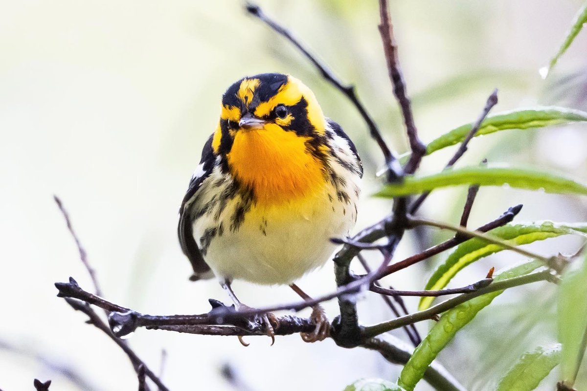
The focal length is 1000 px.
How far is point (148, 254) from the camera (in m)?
0.392
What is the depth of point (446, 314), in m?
0.269
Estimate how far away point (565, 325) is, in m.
0.213
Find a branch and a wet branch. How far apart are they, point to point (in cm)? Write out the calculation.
Branch: pixel (185, 322), depth ≈ 25.7 cm
Wet branch: pixel (454, 302), depth ≈ 26.6 cm
Difference across the image ≈ 7.1 cm
Depth difference = 26.6 − 25.7 = 0.9 cm
Distance = √(difference across the image² + depth difference²) = √(7.1² + 0.9²) = 7.2 cm
